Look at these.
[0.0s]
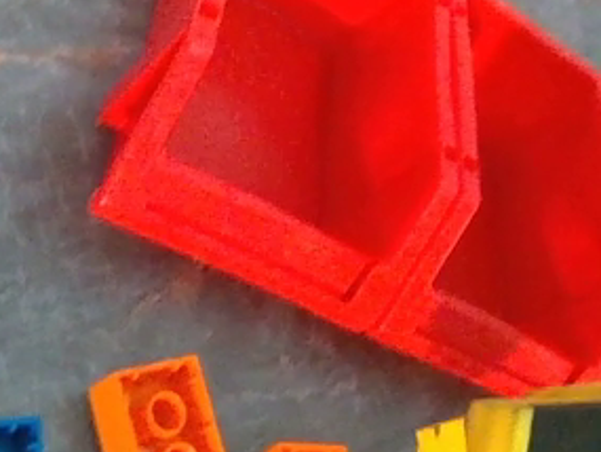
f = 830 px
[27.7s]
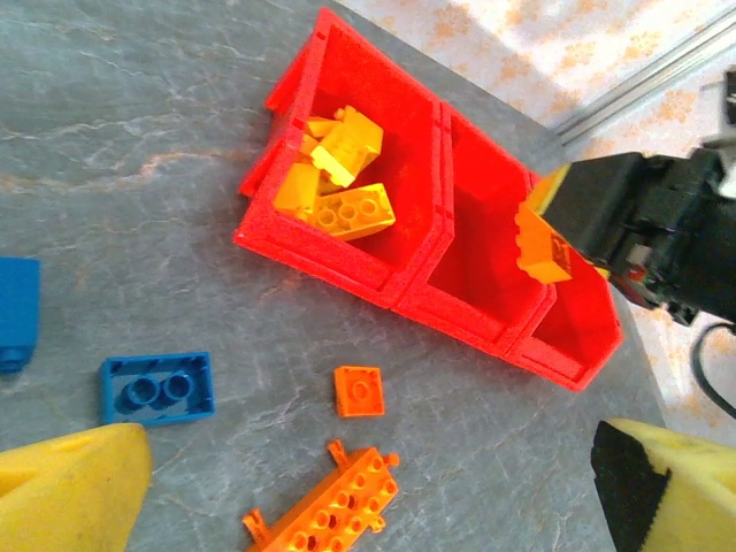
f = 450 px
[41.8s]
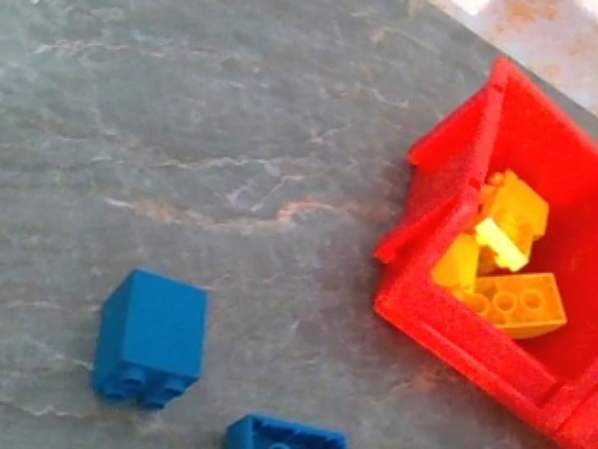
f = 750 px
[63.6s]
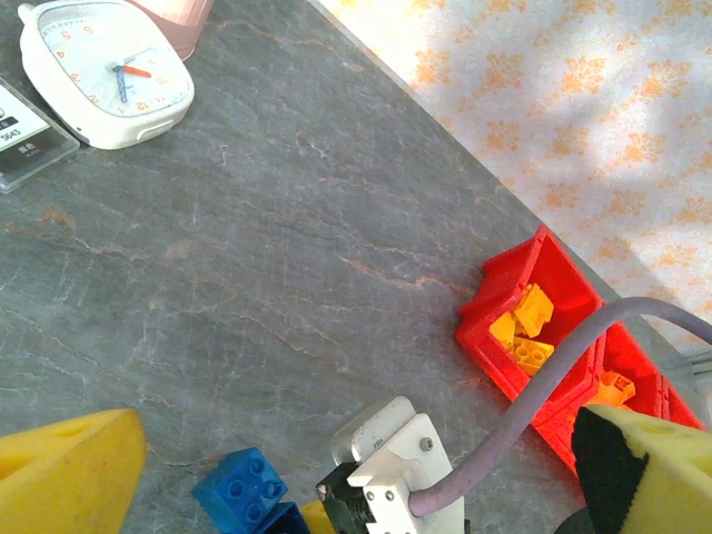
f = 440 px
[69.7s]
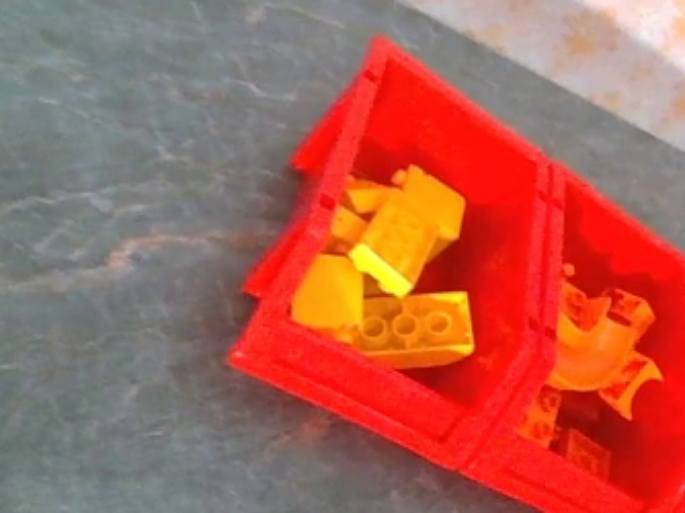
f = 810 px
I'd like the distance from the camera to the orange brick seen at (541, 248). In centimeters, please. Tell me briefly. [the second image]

Depth: 28.1 cm.

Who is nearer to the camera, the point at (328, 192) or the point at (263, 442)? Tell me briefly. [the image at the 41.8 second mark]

The point at (263, 442) is nearer.

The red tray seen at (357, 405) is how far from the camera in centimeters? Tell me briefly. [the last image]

Estimated at 35.1 cm.

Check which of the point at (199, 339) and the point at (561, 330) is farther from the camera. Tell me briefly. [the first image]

Probably the point at (561, 330).

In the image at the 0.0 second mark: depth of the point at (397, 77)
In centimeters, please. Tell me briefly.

The depth is 36.7 cm.

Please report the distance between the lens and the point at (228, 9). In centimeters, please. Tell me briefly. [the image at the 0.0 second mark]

Depth: 39.4 cm.

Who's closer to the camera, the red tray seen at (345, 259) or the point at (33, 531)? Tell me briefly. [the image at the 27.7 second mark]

Going with the point at (33, 531).

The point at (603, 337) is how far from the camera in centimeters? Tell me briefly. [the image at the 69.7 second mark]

Approximately 43.7 cm.

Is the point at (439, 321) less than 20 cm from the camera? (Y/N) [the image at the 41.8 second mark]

N

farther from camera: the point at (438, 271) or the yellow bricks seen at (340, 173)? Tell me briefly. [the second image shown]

The point at (438, 271) is farther.

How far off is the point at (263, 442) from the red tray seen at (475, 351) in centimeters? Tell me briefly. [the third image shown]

~12.4 cm

